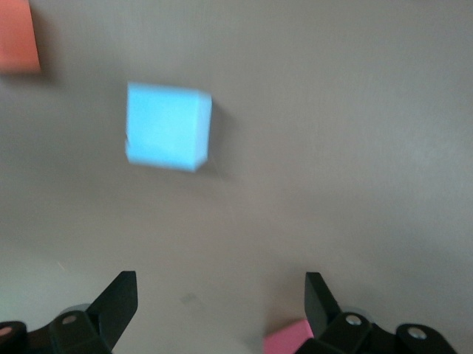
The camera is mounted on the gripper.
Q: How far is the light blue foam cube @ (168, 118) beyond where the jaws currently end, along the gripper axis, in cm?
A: 8 cm
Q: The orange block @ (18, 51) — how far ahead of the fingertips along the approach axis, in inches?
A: 5 in
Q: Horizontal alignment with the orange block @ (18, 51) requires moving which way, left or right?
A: left
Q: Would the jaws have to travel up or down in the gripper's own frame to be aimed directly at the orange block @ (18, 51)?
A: up
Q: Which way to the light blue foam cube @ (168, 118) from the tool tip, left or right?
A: left
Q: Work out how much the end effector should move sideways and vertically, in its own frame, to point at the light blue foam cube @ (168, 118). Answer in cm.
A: left 5 cm; up 11 cm
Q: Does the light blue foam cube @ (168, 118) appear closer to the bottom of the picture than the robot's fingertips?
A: no
